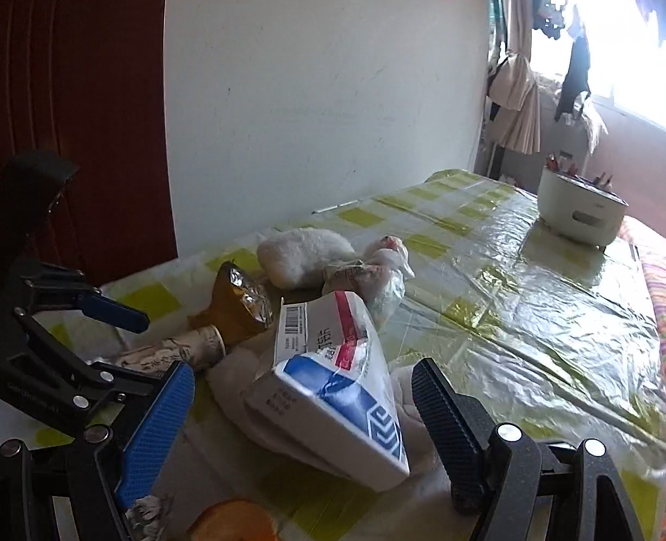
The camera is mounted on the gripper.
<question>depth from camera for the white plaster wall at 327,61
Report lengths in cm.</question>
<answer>62.0 cm</answer>
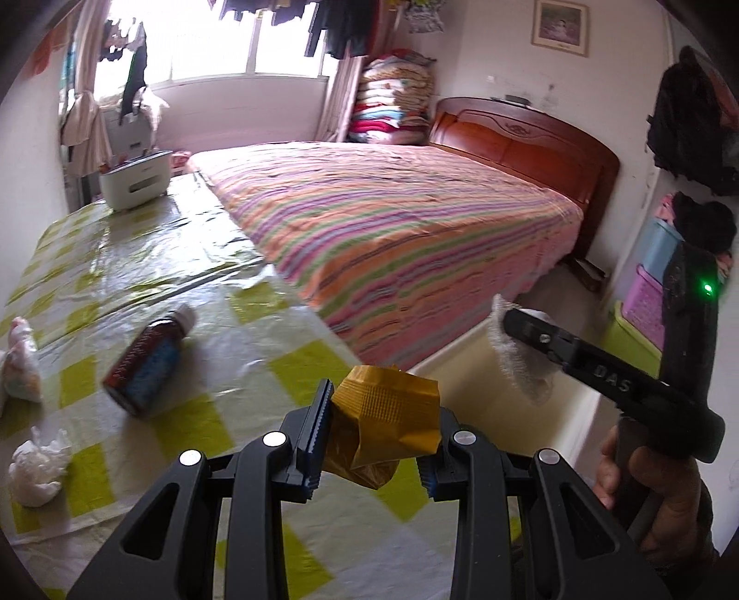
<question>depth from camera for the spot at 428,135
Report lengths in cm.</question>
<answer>230.4 cm</answer>
